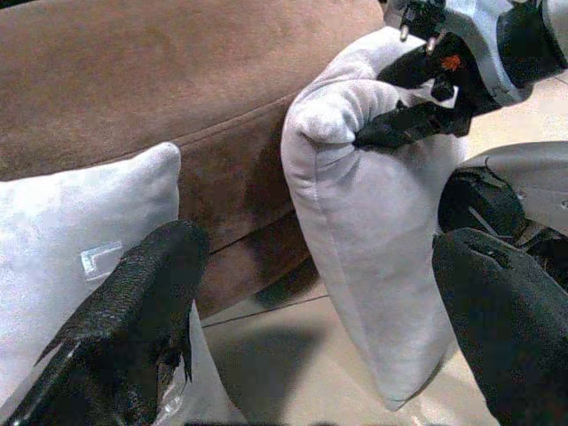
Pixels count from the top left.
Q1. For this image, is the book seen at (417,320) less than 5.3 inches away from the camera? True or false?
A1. No book in this image

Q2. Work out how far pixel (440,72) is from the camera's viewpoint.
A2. 9.8 inches

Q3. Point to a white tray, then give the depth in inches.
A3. No white tray in this image

